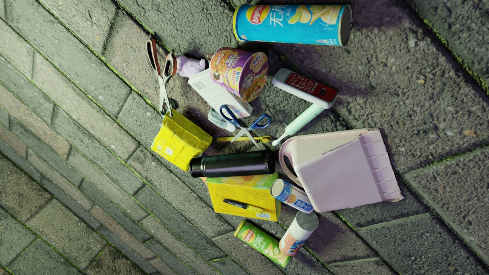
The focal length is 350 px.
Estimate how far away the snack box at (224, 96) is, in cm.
87.4
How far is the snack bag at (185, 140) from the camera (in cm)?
109.1
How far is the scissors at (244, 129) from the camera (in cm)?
90.6
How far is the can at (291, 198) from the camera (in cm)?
97.0
